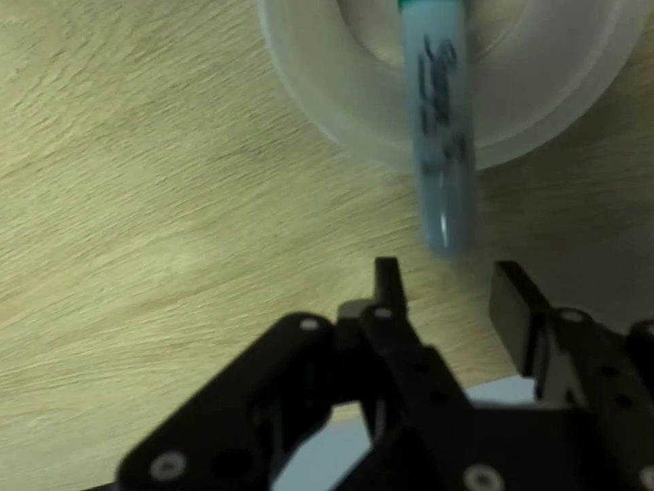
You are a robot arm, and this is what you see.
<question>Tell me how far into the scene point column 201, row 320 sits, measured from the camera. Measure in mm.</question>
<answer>334 mm</answer>
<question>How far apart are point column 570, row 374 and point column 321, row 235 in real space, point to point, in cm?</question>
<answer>20.0 cm</answer>
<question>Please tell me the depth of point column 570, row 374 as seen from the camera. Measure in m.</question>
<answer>0.097 m</answer>
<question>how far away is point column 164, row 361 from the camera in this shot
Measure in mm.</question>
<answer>361 mm</answer>
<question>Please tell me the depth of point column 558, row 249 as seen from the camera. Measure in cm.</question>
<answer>27.9 cm</answer>
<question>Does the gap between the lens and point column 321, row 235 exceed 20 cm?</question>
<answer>yes</answer>
